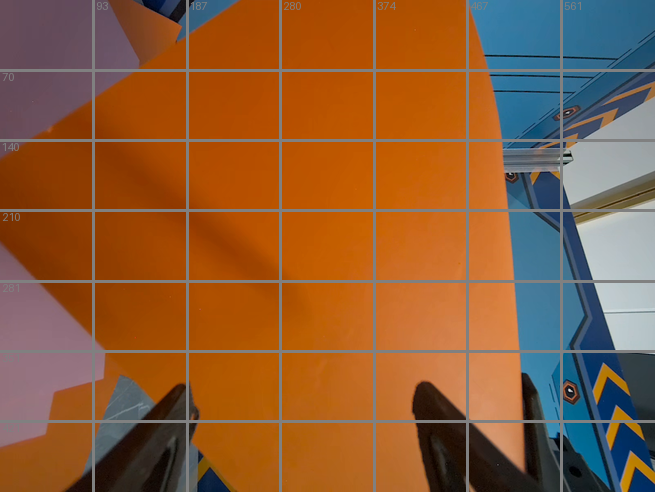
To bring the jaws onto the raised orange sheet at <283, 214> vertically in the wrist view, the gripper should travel 3.4 cm up.
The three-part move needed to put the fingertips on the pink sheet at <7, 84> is 16.2 cm left, 9.2 cm up and 10.7 cm forward.
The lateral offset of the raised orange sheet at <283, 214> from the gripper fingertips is 1.2 cm left.
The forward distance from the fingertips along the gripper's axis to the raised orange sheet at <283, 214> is 7.4 cm.
